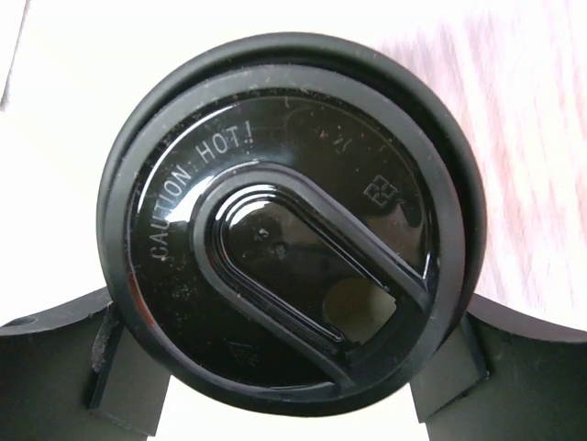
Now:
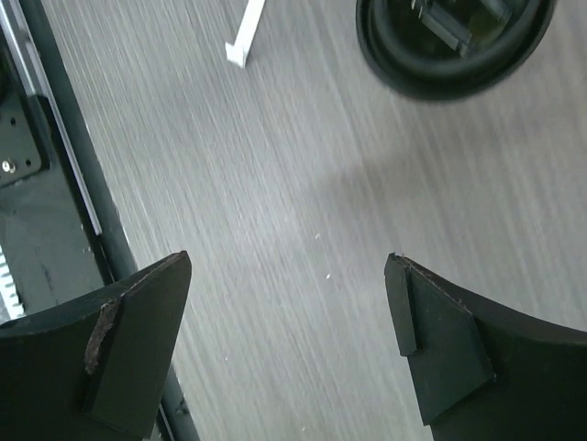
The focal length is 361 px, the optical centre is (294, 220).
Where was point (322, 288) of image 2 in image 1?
out of view
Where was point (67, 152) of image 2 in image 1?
out of view
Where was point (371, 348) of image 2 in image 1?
out of view
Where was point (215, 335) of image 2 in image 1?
out of view
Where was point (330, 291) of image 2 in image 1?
out of view
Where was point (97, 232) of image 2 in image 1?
out of view
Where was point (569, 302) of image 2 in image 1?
out of view
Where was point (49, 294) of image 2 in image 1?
out of view
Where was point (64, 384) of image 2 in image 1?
on the gripper
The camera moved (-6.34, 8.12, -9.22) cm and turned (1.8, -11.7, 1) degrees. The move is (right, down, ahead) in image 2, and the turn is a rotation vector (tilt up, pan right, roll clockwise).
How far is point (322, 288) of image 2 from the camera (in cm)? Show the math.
In image 1: out of view, so can't triangulate
Depth ≈ 29.8 cm
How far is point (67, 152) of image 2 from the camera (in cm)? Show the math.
In image 1: out of view, so can't triangulate
Depth ≈ 34.8 cm
